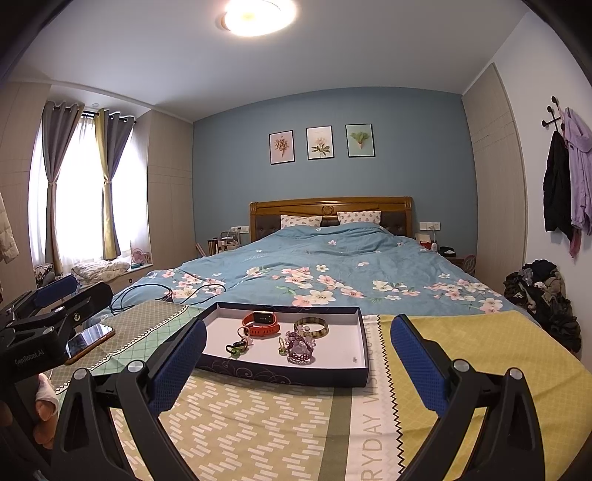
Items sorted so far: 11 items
what's the gap in depth from the spot at (458,355) to the spot at (444,222)
No need to be exact. -> 1.9m
What's the range from the camera to the spot at (106,294)? No need to be exact. -> 0.2m
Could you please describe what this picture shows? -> The picture shows a bedroom with a large bed in front of a blue wall, and an open box of bracelets and other small accessories in the foreground between dark gripper jaws.
Say the depth of the cloth at (258,425). No need to be exact. -> 0.2m
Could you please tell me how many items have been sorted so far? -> 11 items
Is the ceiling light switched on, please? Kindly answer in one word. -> Yes
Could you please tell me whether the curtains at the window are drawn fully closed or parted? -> The curtains are parted, letting light in through the window.
